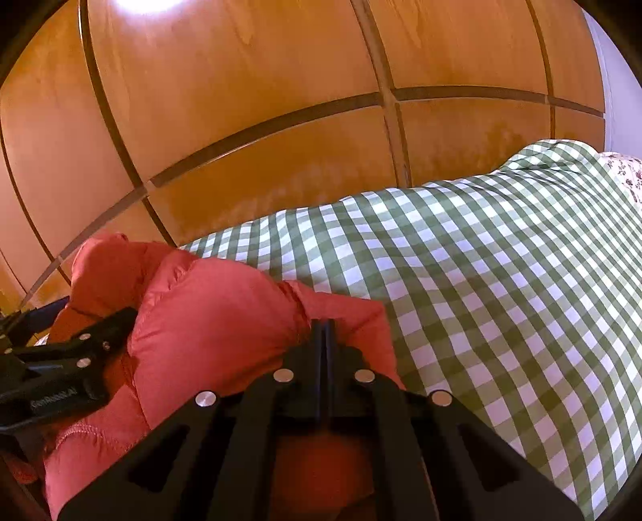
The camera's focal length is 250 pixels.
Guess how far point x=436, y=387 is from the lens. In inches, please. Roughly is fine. It's roughly 6 inches from the lens.
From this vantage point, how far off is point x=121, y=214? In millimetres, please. Close to 335 millimetres.
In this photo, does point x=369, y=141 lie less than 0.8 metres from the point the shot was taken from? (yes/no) Yes.
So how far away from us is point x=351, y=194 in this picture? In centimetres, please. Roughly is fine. About 38 centimetres.
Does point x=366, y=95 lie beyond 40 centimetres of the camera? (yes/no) No.
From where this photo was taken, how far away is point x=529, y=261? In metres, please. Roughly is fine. Depth: 0.21 metres.
